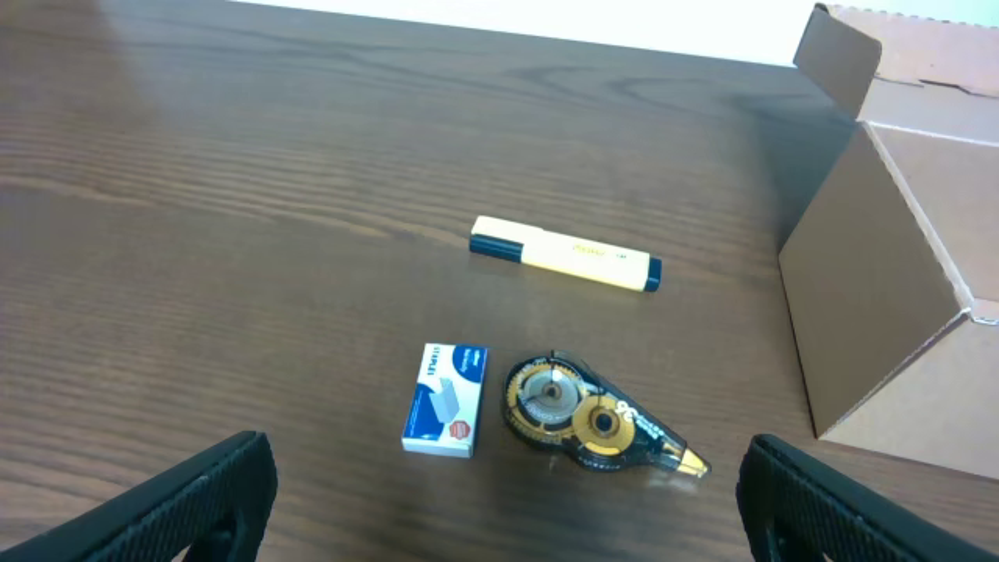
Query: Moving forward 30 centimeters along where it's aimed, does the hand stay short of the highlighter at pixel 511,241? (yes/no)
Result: no
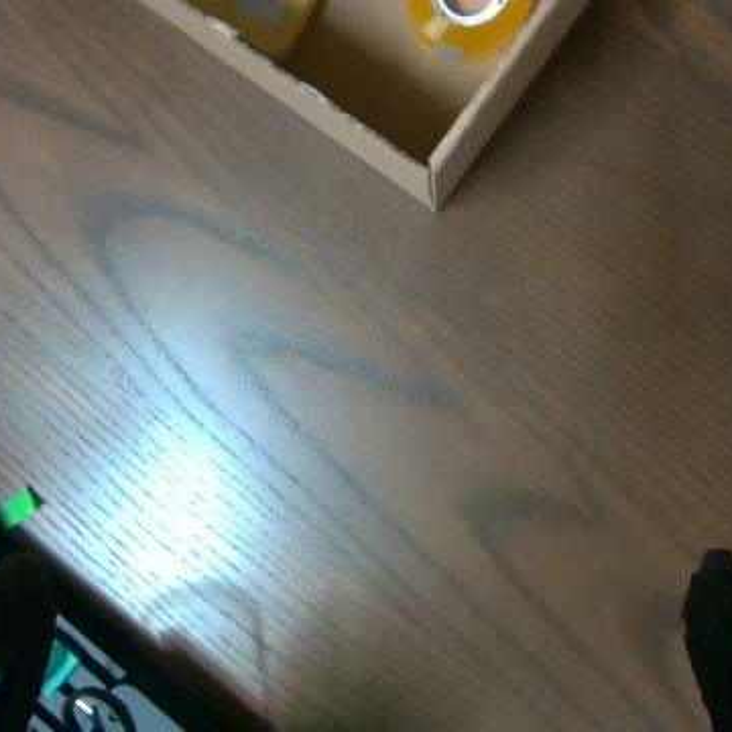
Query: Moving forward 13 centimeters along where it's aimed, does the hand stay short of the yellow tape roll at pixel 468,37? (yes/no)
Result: yes
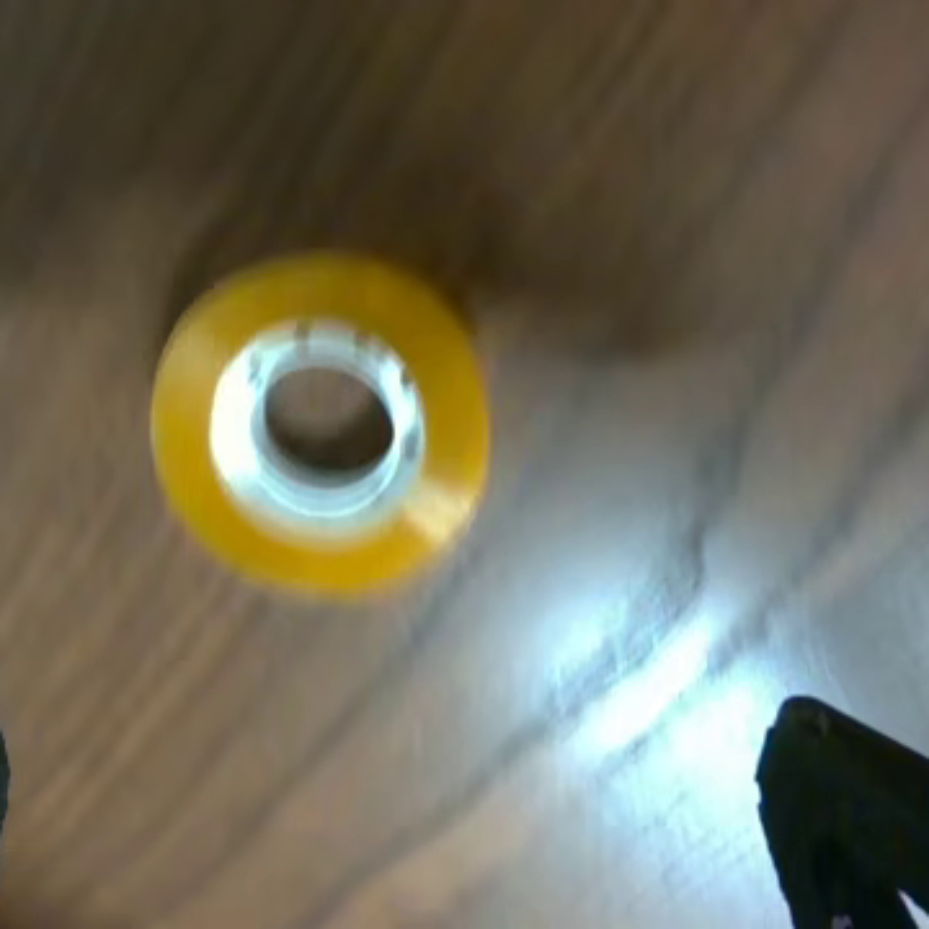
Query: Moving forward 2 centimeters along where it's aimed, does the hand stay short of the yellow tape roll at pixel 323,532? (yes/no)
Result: yes
